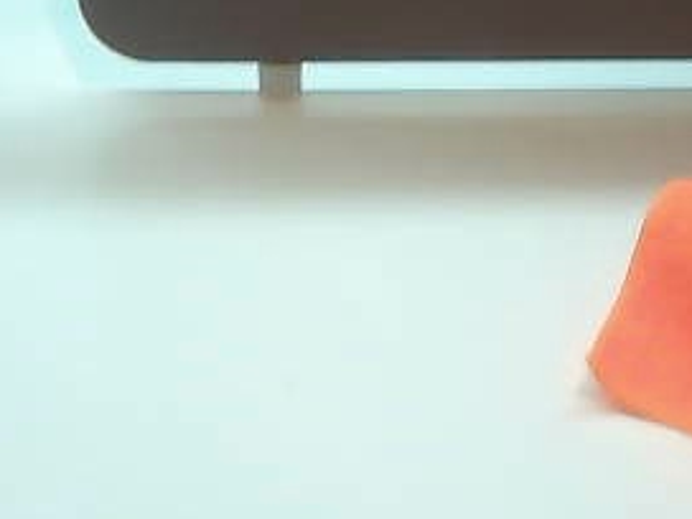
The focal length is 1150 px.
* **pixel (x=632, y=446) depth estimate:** 0.376 m
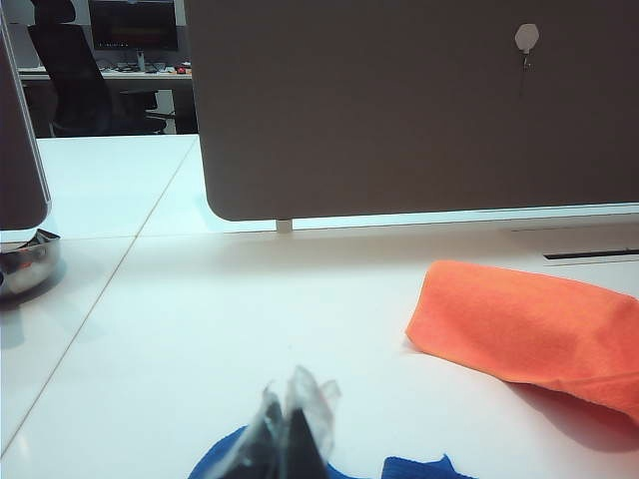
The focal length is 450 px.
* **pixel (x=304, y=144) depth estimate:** 0.587 m
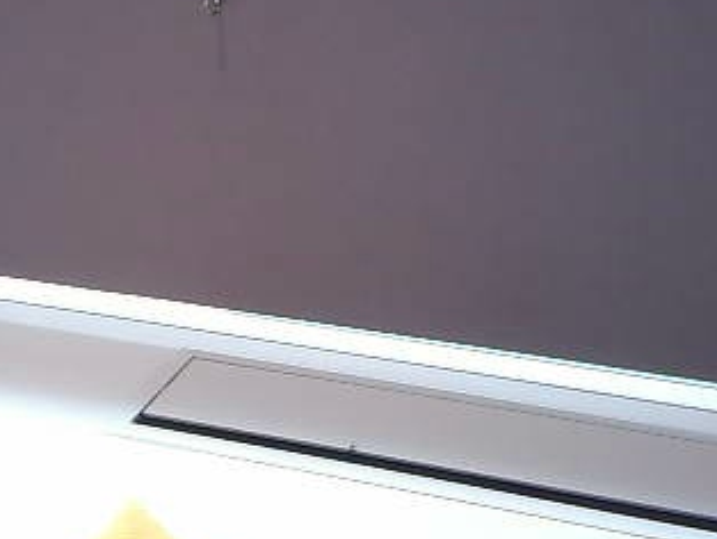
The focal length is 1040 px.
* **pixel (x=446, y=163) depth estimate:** 0.612 m
